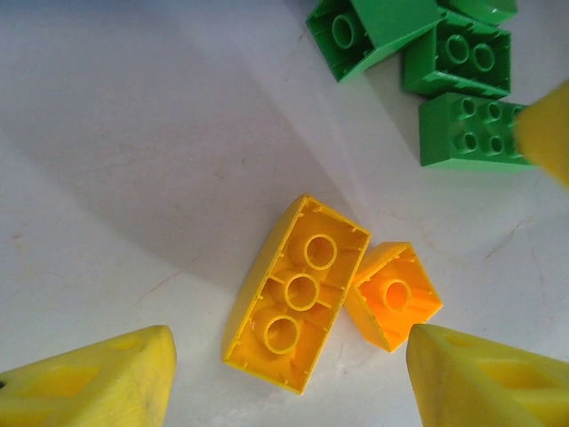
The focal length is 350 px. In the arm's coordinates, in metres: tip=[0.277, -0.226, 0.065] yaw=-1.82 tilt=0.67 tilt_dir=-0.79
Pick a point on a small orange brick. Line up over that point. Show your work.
Small orange brick: at (391, 298)
Spot straight below the gripper: (260, 324)
Offset right in the image ~ 0.055 m
Offset up in the image ~ 0.006 m
Image right, in the arm's axes = (cos(yaw), sin(yaw)) = (cos(-1.82), sin(-1.82)) = (-0.247, -0.969)
Image up, in the arm's axes = (-sin(yaw), cos(yaw)) = (0.969, -0.247)
Move = offset right * image right + offset up * image up = 0.055 * (-0.247, -0.969) + 0.006 * (0.969, -0.247) = (-0.008, -0.055) m
New position = tip + move = (0.277, -0.226) + (-0.008, -0.055) = (0.269, -0.281) m
Length of the move = sqrt((-0.008)**2 + (-0.055)**2) = 0.056 m
Lined up to begin with (within 0.02 m)? 0.056 >= 0.02, so no
